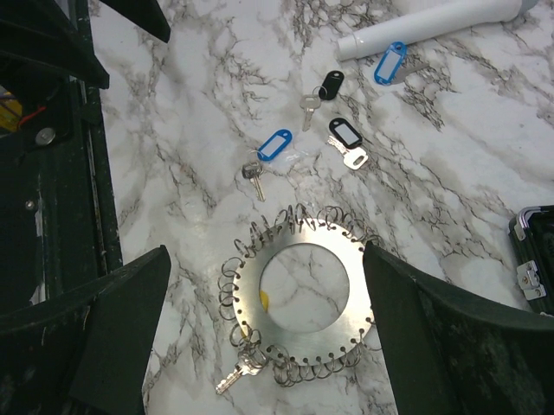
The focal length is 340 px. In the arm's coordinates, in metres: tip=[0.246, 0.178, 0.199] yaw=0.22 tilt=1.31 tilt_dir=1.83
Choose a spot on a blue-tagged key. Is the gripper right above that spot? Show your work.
Blue-tagged key: pixel (395, 55)
Spot straight below the gripper: (303, 313)
Gap right in the picture ≈ 0.121 m
Gap up in the picture ≈ 0.278 m
Picture right, in the arm's axes = (cos(yaw), sin(yaw)) = (cos(0.22), sin(0.22)) = (0.976, 0.218)
Picture up, in the arm's axes = (-sin(yaw), cos(yaw)) = (-0.218, 0.976)
Move = gap right · picture right + gap up · picture up = 0.121 · (0.976, 0.218) + 0.278 · (-0.218, 0.976) = (0.057, 0.298) m
New position = tip + move = (0.246, 0.178) + (0.057, 0.298) = (0.303, 0.476) m
Length of the move = √(0.057² + 0.298²) = 0.303 m
Lined up (within 0.02 m)? 0.303 ≥ 0.02, so no
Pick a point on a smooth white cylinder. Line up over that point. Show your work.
Smooth white cylinder: pixel (443, 19)
Spot straight below the gripper: (303, 313)
Gap right in the picture ≈ 0.180 m
Gap up in the picture ≈ 0.318 m
Picture right, in the arm's axes = (cos(yaw), sin(yaw)) = (cos(0.22), sin(0.22)) = (0.976, 0.218)
Picture up, in the arm's axes = (-sin(yaw), cos(yaw)) = (-0.218, 0.976)
Move = gap right · picture right + gap up · picture up = 0.180 · (0.976, 0.218) + 0.318 · (-0.218, 0.976) = (0.106, 0.350) m
New position = tip + move = (0.246, 0.178) + (0.106, 0.350) = (0.352, 0.528) m
Length of the move = √(0.106² + 0.350²) = 0.366 m
Lined up before the move (within 0.02 m)? 0.366 ≥ 0.02, so no
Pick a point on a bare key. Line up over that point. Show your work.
Bare key: pixel (310, 103)
Spot straight below the gripper: (303, 313)
Gap right in the picture ≈ 0.019 m
Gap up in the picture ≈ 0.244 m
Picture right, in the arm's axes = (cos(yaw), sin(yaw)) = (cos(0.22), sin(0.22)) = (0.976, 0.218)
Picture up, in the arm's axes = (-sin(yaw), cos(yaw)) = (-0.218, 0.976)
Move = gap right · picture right + gap up · picture up = 0.019 · (0.976, 0.218) + 0.244 · (-0.218, 0.976) = (-0.035, 0.242) m
New position = tip + move = (0.246, 0.178) + (-0.035, 0.242) = (0.211, 0.420) m
Length of the move = √((-0.035)² + 0.242²) = 0.245 m
Lined up before the move (within 0.02 m)? 0.245 ≥ 0.02, so no
